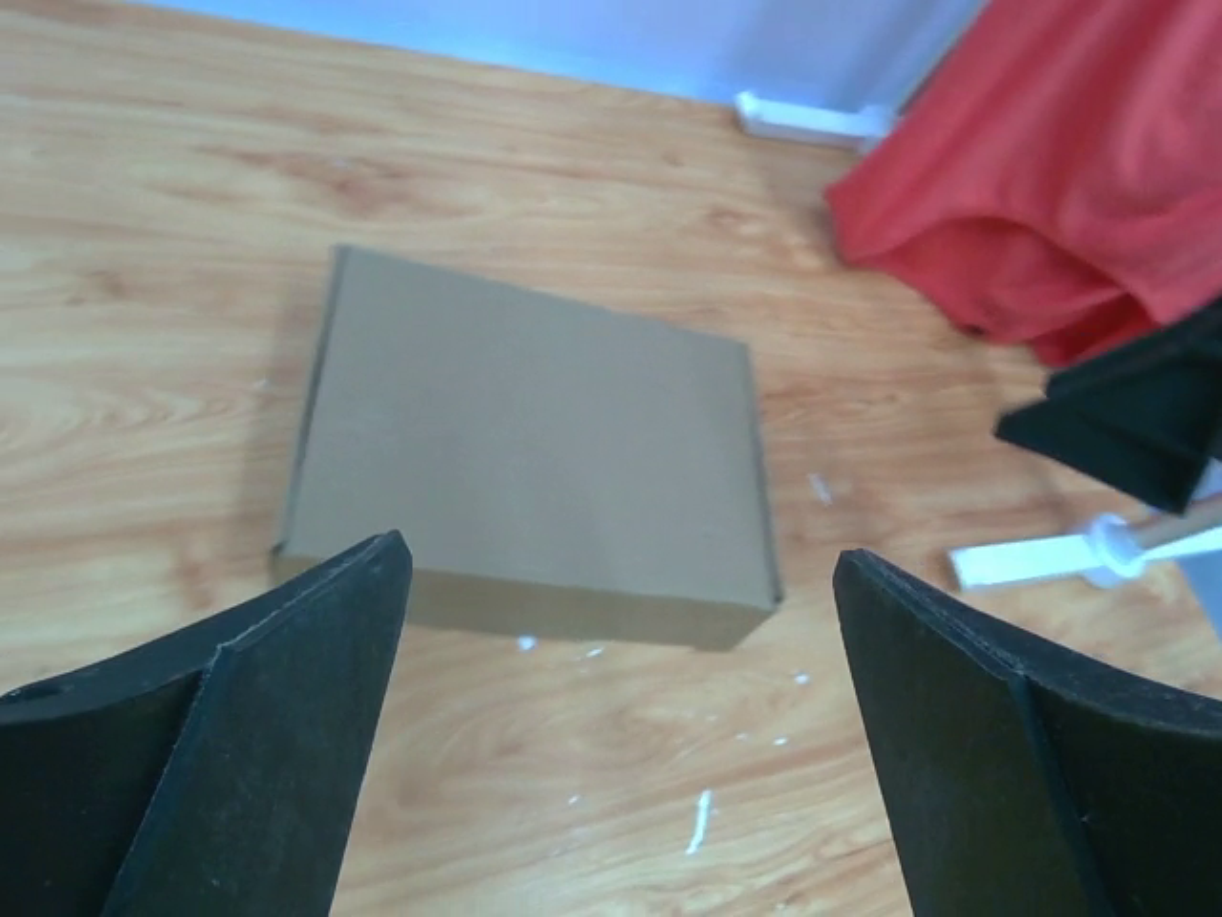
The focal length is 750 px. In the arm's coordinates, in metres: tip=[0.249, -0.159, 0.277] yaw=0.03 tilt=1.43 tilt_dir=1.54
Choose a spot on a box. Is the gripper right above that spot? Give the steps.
Box: at (558, 449)
Where the gripper would land: (415, 762)
Gap right in the image ≈ 0.043 m
Gap up in the image ≈ 0.153 m
Image right, in the arm's axes = (cos(yaw), sin(yaw)) = (cos(0.03), sin(0.03)) = (1.000, 0.030)
Image up, in the arm's axes = (-sin(yaw), cos(yaw)) = (-0.030, 1.000)
Move = gap right * image right + gap up * image up = 0.043 * (1.000, 0.030) + 0.153 * (-0.030, 1.000) = (0.038, 0.154) m
Goal = tip + move = (0.249, -0.159) + (0.038, 0.154) = (0.287, -0.005) m
Distance to move = sqrt(0.038^2 + 0.154^2) = 0.159 m
Lined up (within 0.02 m)? 0.159 >= 0.02, so no
